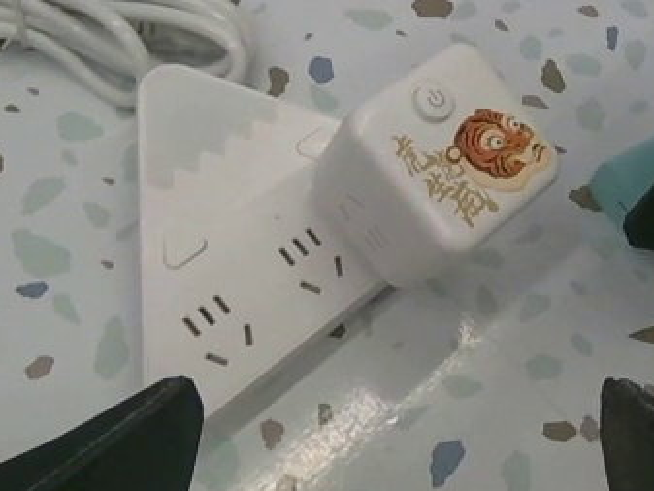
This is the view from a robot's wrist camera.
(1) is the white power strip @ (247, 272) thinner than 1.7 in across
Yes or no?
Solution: no
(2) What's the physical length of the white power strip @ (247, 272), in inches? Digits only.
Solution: 4.3
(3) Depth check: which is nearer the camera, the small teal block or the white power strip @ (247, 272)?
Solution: white power strip
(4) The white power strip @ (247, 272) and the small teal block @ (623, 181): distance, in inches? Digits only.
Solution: 6.4
